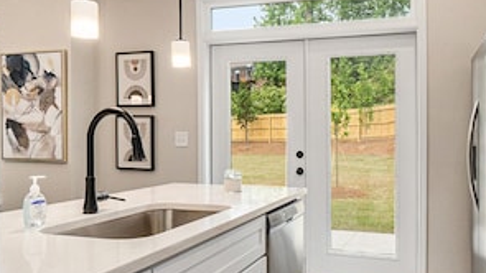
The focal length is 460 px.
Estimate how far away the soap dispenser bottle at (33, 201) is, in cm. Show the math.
Edges: (35, 175), (35, 228)
Physical span ~ 17.6 cm
Span in pixels = 228 - 175 = 53 px
Distance = focal length * physical span / span in pixels = 460 * 17.6 / 53 = 152.8 cm
